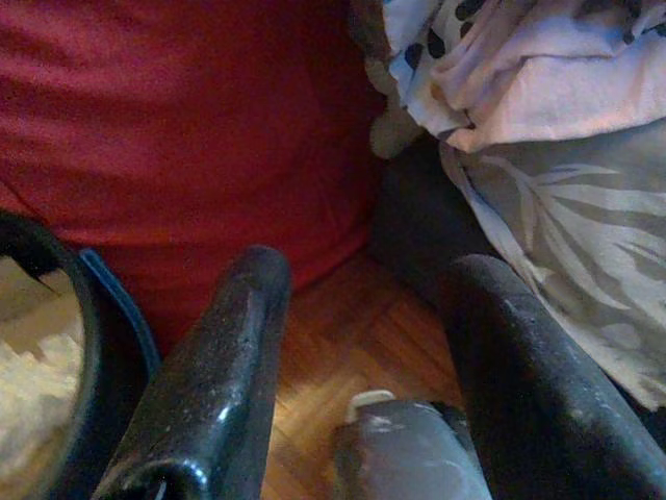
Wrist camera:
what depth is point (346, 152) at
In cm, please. 49.3 centimetres or so.
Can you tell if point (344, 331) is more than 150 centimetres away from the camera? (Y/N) N.
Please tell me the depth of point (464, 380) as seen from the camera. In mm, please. It's roughly 91 millimetres from the lens.
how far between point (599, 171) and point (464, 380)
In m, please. Around 0.245 metres.
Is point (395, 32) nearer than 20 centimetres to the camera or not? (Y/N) N.
